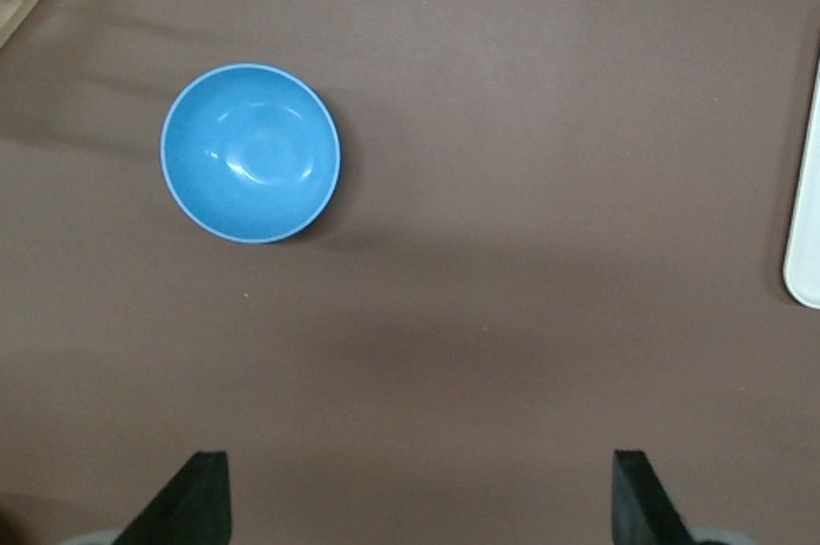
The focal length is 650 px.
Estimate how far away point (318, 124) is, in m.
0.512
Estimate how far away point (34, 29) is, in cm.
52.5
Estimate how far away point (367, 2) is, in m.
0.525
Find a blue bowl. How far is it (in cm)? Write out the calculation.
Location: (248, 136)
Opposite edges: (161, 152), (338, 152)
Span in pixels = 338 - 161 = 177 px
Physical span ~ 13.4 cm
Distance from the camera = focal length * physical span / span in pixels = 650 * 13.4 / 177 = 49.2 cm
